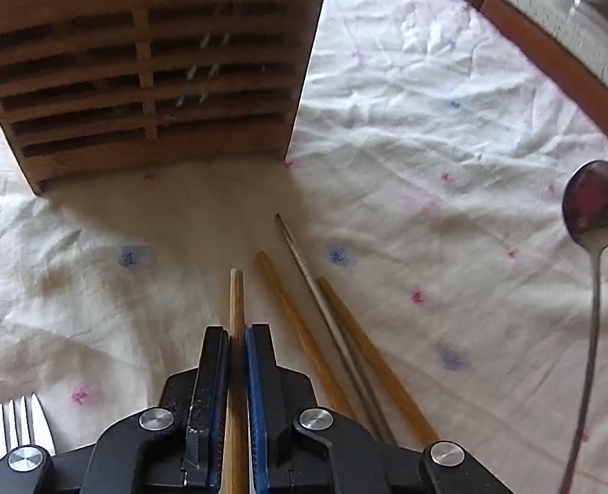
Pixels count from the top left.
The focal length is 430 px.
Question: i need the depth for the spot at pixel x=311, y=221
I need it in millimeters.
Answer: 213 mm

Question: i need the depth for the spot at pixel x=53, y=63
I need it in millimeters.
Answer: 137 mm

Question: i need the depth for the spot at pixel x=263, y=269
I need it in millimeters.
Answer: 193 mm

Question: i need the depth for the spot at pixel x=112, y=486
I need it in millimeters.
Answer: 59 mm

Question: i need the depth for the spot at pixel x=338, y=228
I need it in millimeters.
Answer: 215 mm

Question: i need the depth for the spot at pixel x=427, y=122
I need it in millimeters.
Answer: 275 mm

